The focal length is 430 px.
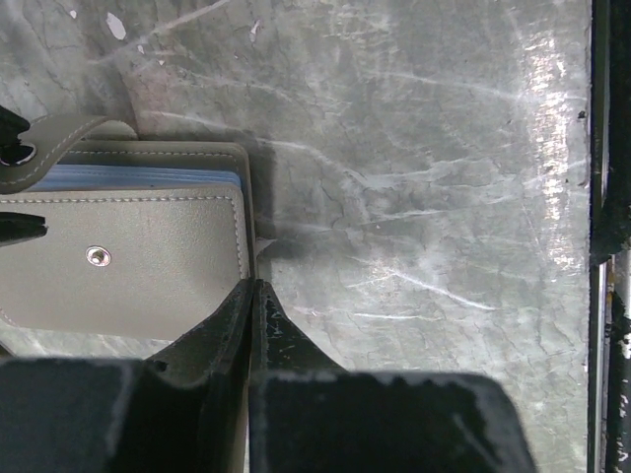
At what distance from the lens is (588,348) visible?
6.34 inches

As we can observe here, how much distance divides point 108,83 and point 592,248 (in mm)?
170

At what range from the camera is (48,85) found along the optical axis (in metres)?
0.144

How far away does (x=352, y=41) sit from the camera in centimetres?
12.7

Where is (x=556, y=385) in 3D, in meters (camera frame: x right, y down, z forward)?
(0.091, 0.057, 0.170)

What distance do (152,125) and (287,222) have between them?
5.9 centimetres

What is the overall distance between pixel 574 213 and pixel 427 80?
0.063 m

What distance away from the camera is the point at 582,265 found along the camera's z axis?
0.485 ft

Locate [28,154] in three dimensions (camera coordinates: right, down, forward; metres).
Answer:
(-0.080, -0.023, 0.110)

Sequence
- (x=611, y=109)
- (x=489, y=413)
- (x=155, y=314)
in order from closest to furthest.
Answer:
(x=489, y=413) → (x=611, y=109) → (x=155, y=314)

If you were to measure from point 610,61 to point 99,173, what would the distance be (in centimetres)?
15.8

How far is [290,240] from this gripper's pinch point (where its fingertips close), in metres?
0.023

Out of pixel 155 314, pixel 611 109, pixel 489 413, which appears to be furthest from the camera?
pixel 155 314

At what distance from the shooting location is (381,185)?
14.5 centimetres

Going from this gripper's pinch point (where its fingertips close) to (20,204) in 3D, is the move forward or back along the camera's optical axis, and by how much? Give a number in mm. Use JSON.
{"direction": "back", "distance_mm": 18}

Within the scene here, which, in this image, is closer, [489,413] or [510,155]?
[489,413]

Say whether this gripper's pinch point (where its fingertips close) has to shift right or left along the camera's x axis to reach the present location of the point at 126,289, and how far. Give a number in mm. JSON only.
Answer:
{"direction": "left", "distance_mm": 47}

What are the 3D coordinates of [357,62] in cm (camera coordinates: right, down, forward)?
(1.2, -5.2, 12.9)

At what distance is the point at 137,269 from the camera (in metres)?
0.143

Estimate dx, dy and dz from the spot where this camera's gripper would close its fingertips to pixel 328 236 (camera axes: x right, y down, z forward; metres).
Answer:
(0.026, -0.019, 0.007)

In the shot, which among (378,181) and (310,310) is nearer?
(378,181)

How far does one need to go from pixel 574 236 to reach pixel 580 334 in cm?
3.9

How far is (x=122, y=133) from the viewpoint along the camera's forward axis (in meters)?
0.145

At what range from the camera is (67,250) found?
0.138 meters

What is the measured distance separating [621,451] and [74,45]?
25.4cm

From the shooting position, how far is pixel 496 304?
0.518ft
